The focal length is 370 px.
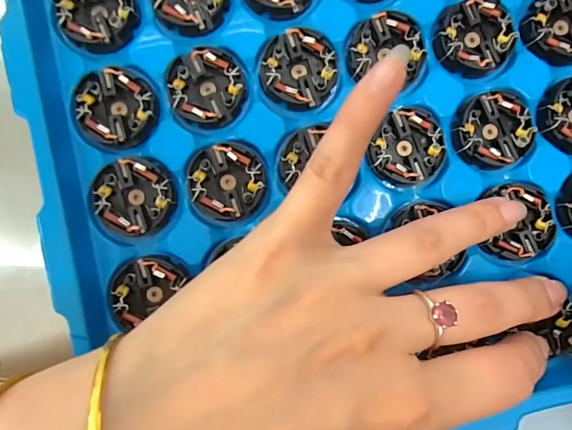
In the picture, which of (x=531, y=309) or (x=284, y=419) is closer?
(x=284, y=419)

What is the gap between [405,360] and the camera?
10.7 centimetres

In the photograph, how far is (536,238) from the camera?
0.154 meters

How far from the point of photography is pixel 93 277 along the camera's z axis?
14.6 centimetres

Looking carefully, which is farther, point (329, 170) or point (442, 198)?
point (442, 198)

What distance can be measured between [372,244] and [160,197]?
86 mm

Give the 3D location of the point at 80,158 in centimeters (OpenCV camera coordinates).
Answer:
(-8.4, -2.3, 14.9)

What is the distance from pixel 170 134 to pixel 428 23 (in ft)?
0.392

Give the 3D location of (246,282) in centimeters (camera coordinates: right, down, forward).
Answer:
(-1.2, 2.0, 11.0)

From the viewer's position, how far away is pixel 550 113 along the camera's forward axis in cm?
15.5

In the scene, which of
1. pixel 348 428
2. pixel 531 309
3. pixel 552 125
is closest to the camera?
pixel 348 428

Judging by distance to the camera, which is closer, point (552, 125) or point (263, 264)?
point (263, 264)

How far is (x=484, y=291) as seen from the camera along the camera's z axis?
0.408 feet

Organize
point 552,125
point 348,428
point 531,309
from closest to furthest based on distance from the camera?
point 348,428
point 531,309
point 552,125

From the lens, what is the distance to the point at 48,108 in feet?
0.462

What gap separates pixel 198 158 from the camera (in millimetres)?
150

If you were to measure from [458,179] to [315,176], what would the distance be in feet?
0.254

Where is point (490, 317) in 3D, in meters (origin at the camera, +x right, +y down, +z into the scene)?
(0.067, 0.034, 0.120)

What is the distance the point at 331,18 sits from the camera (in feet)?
0.511

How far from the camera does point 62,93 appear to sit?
0.149 metres

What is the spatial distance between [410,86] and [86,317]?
160 mm

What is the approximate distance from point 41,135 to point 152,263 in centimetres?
6.2

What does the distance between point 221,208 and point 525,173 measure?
130 millimetres
